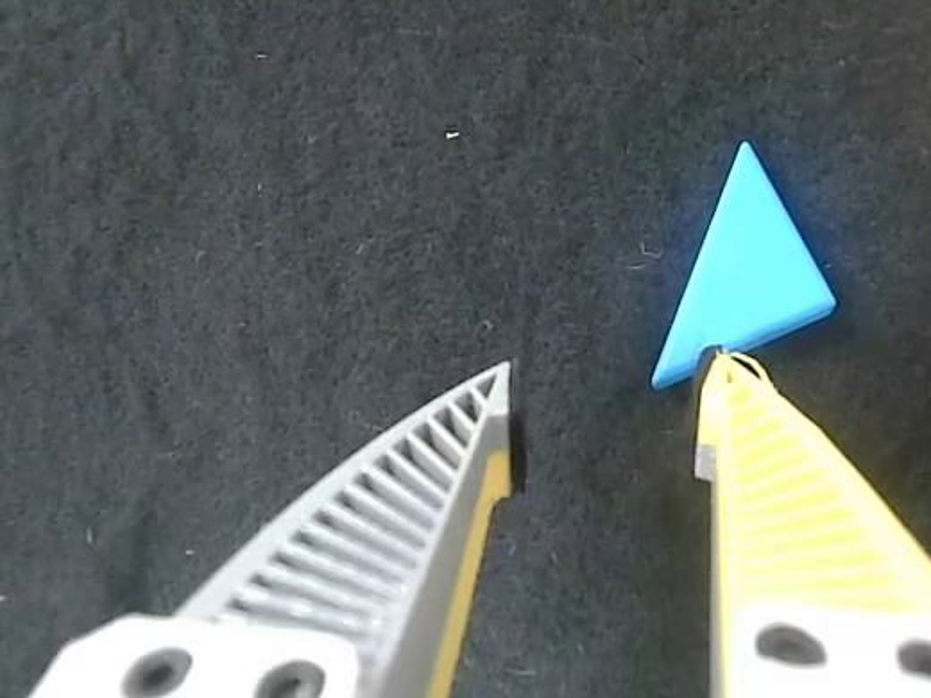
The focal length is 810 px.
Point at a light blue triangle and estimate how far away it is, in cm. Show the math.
Pixel: (742, 280)
Edge pixels: (695, 262), (829, 313)
Span in pixels = √((829 - 695)² + (313 - 262)²) = 143 px
True span ≈ 2.4 cm
Distance from the camera = focal length × true span / span in pixels = 810 × 2.4 / 143 = 13.6 cm
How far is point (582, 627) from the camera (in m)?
0.141
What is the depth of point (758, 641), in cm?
7.5
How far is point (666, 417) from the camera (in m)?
0.145
